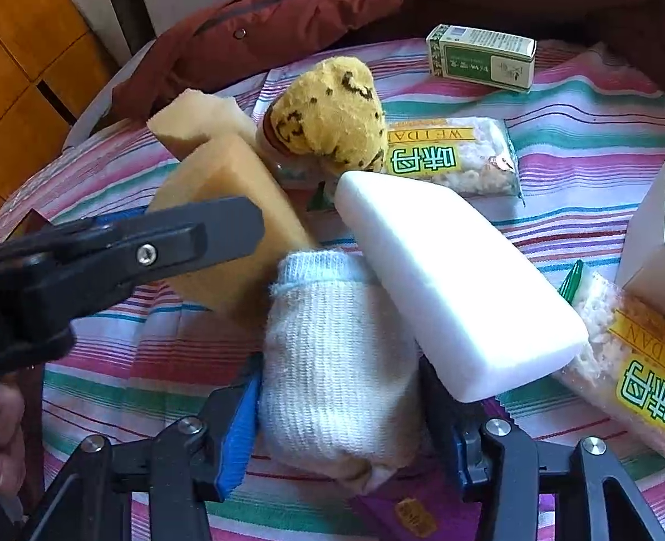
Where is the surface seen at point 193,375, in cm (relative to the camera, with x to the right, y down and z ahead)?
(-6.9, 5.2, 15.5)

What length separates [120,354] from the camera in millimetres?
187

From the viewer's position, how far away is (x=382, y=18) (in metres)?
0.24

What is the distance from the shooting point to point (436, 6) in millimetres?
223

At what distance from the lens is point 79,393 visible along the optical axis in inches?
6.96

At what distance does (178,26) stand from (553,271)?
1.129ft

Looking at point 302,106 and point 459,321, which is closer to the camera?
point 459,321

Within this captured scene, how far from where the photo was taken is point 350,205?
12.0 centimetres

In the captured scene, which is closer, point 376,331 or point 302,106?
point 376,331

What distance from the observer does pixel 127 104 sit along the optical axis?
288mm

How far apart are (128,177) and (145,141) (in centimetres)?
4.9

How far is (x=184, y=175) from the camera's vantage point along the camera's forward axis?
0.11m

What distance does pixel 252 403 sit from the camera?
0.316 feet

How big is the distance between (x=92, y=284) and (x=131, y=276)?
1.2 centimetres

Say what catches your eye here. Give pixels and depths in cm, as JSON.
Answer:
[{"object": "striped cloth", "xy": [595, 140], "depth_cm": 15.6}, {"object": "rolled white sock", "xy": [338, 358], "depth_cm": 9.6}, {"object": "purple packet", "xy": [415, 531], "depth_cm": 7.8}, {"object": "white foam block", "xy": [455, 285], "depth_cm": 8.5}, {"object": "green box", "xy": [482, 57], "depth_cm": 17.3}]

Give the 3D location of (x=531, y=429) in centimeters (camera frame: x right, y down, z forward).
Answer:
(7.7, 6.3, 10.7)

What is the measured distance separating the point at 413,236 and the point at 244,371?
6.8 cm

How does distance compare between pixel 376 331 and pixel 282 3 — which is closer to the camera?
pixel 376 331
